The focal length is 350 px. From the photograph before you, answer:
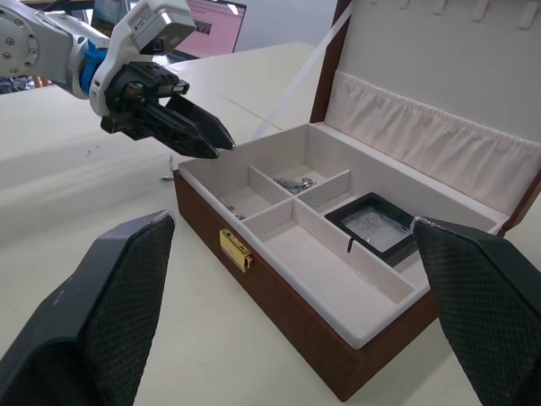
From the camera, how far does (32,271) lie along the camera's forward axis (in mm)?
292

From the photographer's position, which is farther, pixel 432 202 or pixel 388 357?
pixel 432 202

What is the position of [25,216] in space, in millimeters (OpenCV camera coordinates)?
(-242, 14, 343)

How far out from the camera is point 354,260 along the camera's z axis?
29.3 centimetres

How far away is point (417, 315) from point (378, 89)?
0.221 m

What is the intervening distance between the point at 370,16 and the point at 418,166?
0.500 ft

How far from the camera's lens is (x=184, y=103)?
32.2 cm

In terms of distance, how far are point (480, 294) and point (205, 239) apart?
264 millimetres

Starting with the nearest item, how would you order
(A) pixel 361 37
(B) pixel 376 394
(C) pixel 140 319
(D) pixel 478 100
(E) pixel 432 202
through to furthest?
1. (C) pixel 140 319
2. (B) pixel 376 394
3. (D) pixel 478 100
4. (E) pixel 432 202
5. (A) pixel 361 37

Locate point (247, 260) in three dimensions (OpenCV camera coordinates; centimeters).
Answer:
(-1.7, 4.1, 25.2)

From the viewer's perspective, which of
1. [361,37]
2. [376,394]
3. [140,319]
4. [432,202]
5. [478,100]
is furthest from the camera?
[361,37]

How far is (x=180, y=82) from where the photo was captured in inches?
12.55

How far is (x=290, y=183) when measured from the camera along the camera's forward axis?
0.385m

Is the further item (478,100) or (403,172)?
(403,172)

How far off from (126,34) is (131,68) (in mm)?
25

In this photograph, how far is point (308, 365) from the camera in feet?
0.777

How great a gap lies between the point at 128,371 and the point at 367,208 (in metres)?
0.304

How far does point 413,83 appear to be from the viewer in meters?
0.317

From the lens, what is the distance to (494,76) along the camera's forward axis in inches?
10.45

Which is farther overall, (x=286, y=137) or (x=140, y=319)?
(x=286, y=137)

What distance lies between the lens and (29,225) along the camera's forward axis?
33.4 cm

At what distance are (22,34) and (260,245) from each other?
0.256m

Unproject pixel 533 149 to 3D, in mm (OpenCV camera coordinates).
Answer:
(195, -39, 257)
